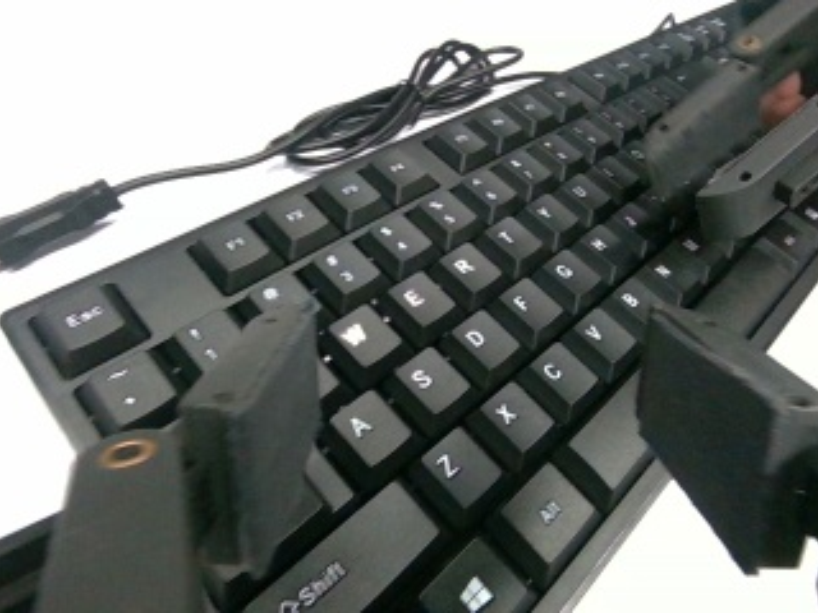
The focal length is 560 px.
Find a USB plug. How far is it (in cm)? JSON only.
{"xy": [19, 233], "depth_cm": 14.7}
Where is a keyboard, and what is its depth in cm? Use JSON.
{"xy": [486, 249], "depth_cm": 16.5}
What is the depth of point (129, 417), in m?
0.112
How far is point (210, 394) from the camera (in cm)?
6.7
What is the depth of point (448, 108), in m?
0.233
